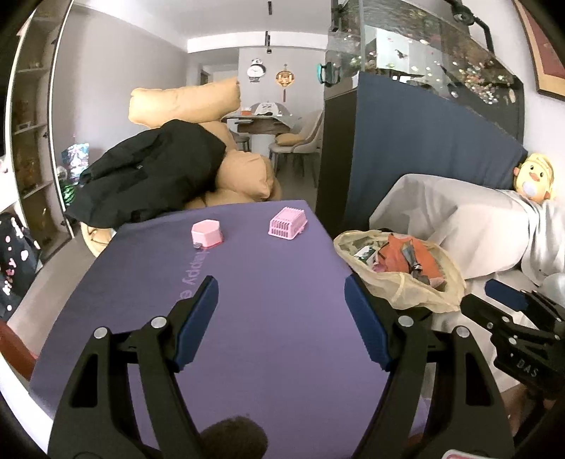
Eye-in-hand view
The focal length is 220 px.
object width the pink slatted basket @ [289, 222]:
7.3cm
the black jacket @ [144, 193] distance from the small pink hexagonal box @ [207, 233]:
29.2cm
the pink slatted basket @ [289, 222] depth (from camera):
43.3cm
